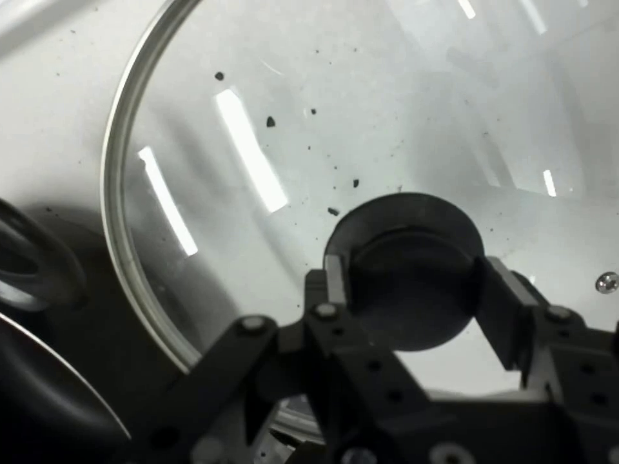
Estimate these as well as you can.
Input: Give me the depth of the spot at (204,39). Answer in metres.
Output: 0.261
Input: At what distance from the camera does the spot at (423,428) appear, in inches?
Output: 3.0
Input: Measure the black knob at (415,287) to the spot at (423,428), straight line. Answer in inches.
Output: 3.1
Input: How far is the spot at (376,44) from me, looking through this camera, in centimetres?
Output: 23.6
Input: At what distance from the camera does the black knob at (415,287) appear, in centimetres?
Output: 15.2
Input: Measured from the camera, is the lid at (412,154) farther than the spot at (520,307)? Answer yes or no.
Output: Yes.
